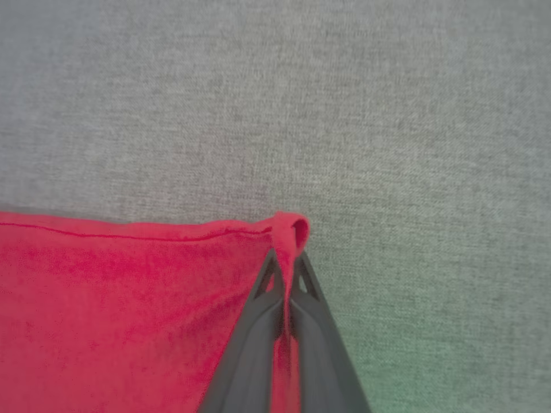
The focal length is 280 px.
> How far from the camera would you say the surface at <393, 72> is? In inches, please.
4.8 in
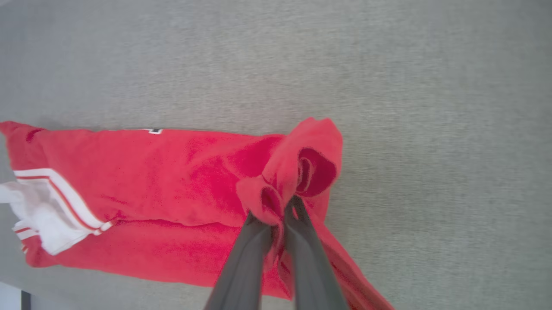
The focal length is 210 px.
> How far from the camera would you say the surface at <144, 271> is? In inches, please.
7.6 in
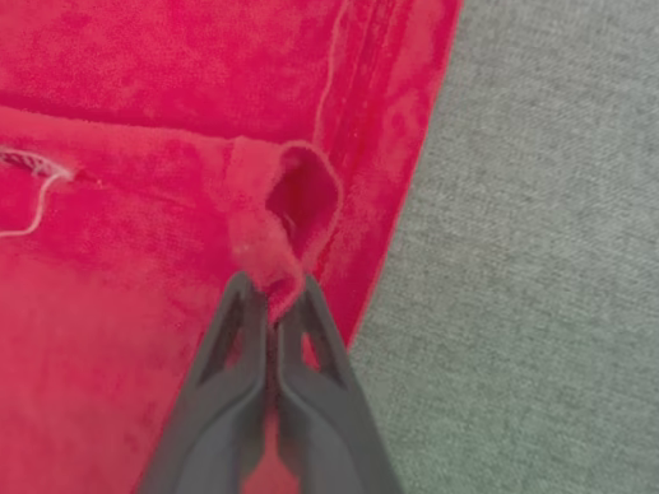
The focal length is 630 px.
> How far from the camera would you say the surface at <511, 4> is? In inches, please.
6.2 in
